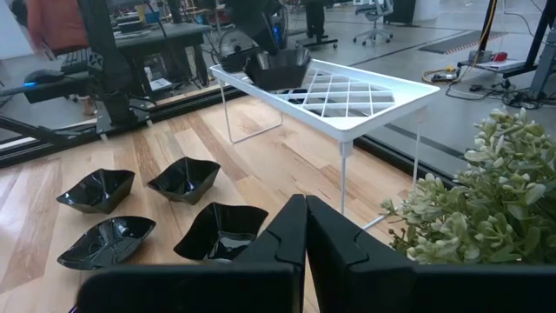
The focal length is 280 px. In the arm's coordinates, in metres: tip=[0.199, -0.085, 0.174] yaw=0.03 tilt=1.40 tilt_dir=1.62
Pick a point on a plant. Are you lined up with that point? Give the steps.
Plant: at (481, 222)
Spot straight below the gripper: below the picture
Error right in the picture ≈ 0.076 m
Error up in the picture ≈ 0.007 m
Picture right, in the arm's axes = (cos(yaw), sin(yaw)) = (cos(0.03), sin(0.03)) = (1.000, 0.030)
Picture up, in the arm's axes = (-sin(yaw), cos(yaw)) = (-0.030, 1.000)
Move = error right · picture right + error up · picture up = 0.076 · (1.000, 0.030) + 0.007 · (-0.030, 1.000) = (0.076, 0.009) m
Goal = tip + move = (0.199, -0.085) + (0.076, 0.009) = (0.275, -0.076) m
Length of the move = √(0.076² + 0.009²) = 0.077 m
Lined up (within 0.02 m)? 0.077 ≥ 0.02, so no
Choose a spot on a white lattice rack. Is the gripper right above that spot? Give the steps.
White lattice rack: at (348, 100)
Spot straight below the gripper: below the picture
Error right in the picture ≈ 0.063 m
Error up in the picture ≈ 0.219 m
Picture right, in the arm's axes = (cos(yaw), sin(yaw)) = (cos(0.03), sin(0.03)) = (1.000, 0.030)
Picture up, in the arm's axes = (-sin(yaw), cos(yaw)) = (-0.030, 1.000)
Move = error right · picture right + error up · picture up = 0.063 · (1.000, 0.030) + 0.219 · (-0.030, 1.000) = (0.056, 0.221) m
Goal = tip + move = (0.199, -0.085) + (0.056, 0.221) = (0.255, 0.136) m
Length of the move = √(0.056² + 0.221²) = 0.228 m
Lined up (within 0.02 m)? 0.228 ≥ 0.02, so no
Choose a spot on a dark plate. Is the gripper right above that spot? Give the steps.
Dark plate: at (107, 244)
Spot straight below the gripper: below the picture
Error right in the picture ≈ -0.245 m
Error up in the picture ≈ 0.160 m
Picture right, in the arm's axes = (cos(yaw), sin(yaw)) = (cos(0.03), sin(0.03)) = (1.000, 0.030)
Picture up, in the arm's axes = (-sin(yaw), cos(yaw)) = (-0.030, 1.000)
Move = error right · picture right + error up · picture up = -0.245 · (1.000, 0.030) + 0.160 · (-0.030, 1.000) = (-0.250, 0.153) m
Goal = tip + move = (0.199, -0.085) + (-0.250, 0.153) = (-0.051, 0.068) m
Length of the move = √((-0.250)² + 0.153²) = 0.293 m
Lined up (within 0.02 m)? 0.293 ≥ 0.02, so no
